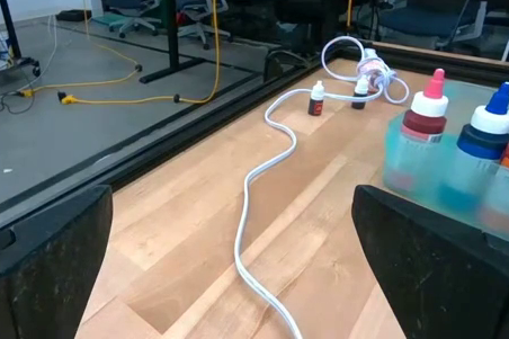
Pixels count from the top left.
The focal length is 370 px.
The gripper's remaining advance to be level with the white cap @ column 490, row 123 is 19.0 centimetres.
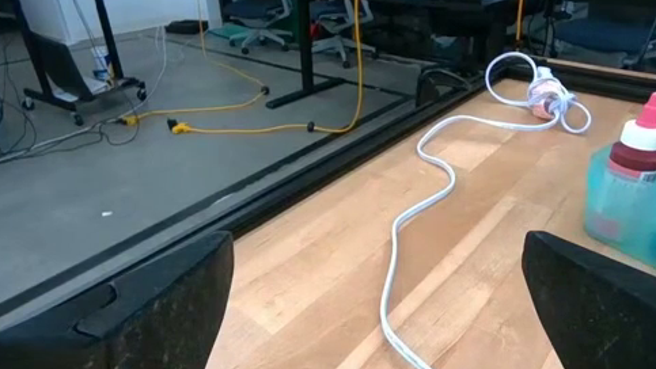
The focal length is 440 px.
The gripper's remaining advance to be level with the white cap @ column 644, row 139 is 21.2 centimetres.
